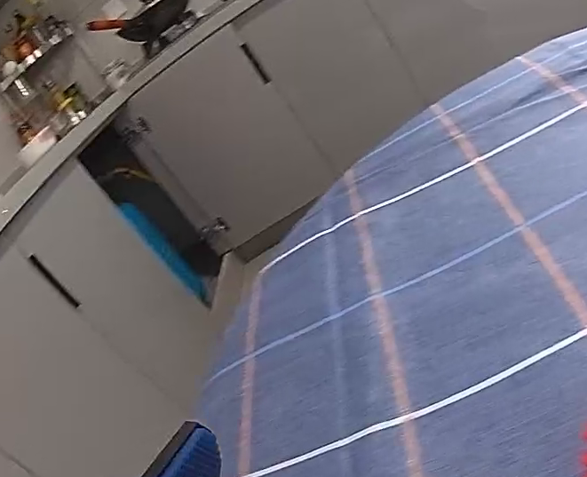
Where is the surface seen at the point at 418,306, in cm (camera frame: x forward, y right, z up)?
(28.9, 6.7, -3.6)

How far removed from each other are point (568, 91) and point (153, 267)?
1281 mm

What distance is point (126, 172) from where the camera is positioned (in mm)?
1871

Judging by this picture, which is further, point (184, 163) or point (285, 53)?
point (184, 163)

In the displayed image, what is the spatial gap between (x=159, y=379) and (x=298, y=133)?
37.10 inches

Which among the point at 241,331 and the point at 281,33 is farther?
the point at 281,33

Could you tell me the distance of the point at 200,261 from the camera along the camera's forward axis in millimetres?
1969

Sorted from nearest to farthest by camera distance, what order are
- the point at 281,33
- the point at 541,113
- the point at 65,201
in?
the point at 541,113 < the point at 65,201 < the point at 281,33

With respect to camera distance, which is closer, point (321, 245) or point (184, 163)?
point (321, 245)

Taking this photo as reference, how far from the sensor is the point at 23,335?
0.953 m

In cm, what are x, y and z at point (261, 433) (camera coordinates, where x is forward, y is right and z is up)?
(28.0, -2.0, -10.2)

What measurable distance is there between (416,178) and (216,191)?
1.583m

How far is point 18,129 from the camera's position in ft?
6.725

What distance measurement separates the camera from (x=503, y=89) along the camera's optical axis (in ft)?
1.375

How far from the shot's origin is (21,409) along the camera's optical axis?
33.71 inches

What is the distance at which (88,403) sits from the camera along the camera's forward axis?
101.2 cm

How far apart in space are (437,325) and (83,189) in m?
1.272

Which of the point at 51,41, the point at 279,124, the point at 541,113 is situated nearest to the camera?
the point at 541,113

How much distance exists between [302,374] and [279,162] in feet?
5.276

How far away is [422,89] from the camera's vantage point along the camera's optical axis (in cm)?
173.5

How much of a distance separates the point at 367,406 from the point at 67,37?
2348mm

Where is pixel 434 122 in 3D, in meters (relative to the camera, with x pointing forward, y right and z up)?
(0.443, 0.115, 0.099)

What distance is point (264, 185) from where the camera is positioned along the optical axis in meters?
1.917
